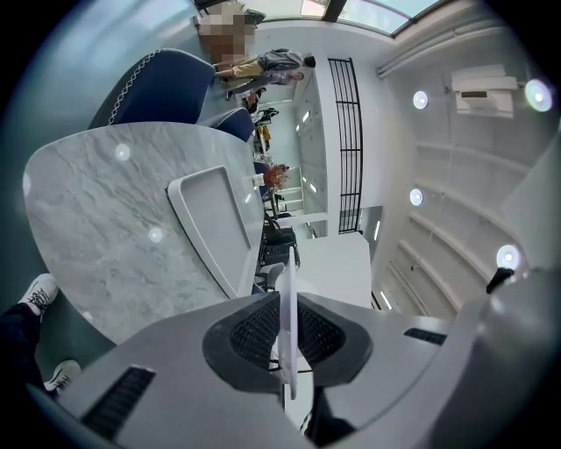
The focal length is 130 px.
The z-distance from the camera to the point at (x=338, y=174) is 148.0 inches.
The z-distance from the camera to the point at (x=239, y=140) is 27.3 inches.
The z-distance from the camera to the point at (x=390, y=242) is 190.8 inches.
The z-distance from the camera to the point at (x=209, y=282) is 11.5 inches.
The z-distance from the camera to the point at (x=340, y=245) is 164.0 inches.
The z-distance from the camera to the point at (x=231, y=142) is 22.1 inches.
